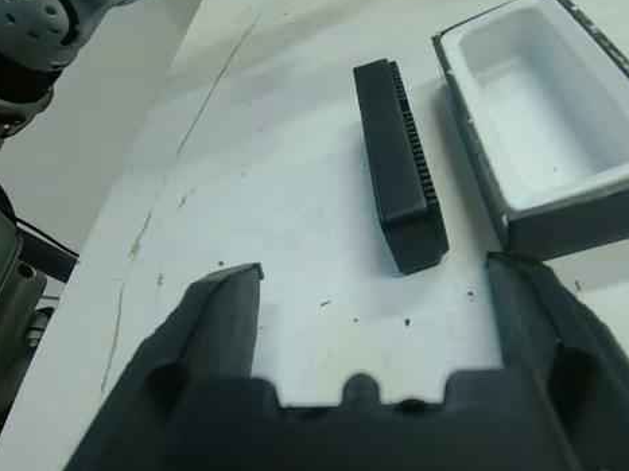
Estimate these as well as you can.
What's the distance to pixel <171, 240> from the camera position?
Pixel <171, 240> has a depth from the camera of 20.3 centimetres.
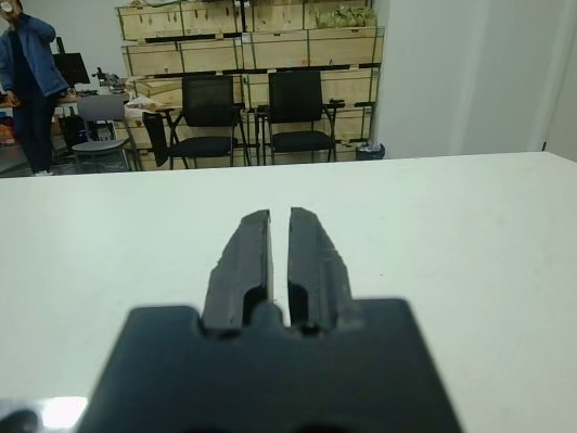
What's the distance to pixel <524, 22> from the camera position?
Pixel <524, 22> has a depth from the camera of 231.1 centimetres.
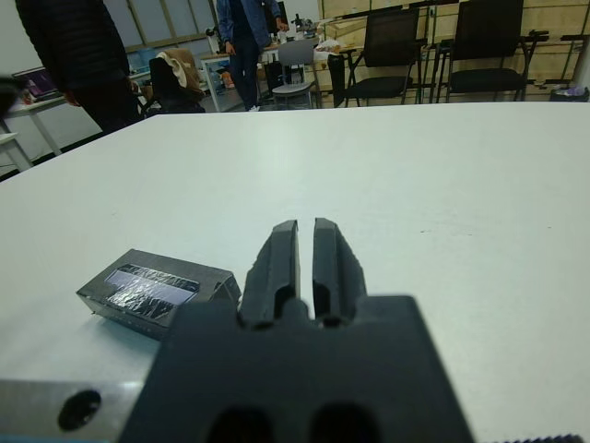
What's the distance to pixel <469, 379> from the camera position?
Pixel <469, 379> has a depth from the camera of 14.9 centimetres.
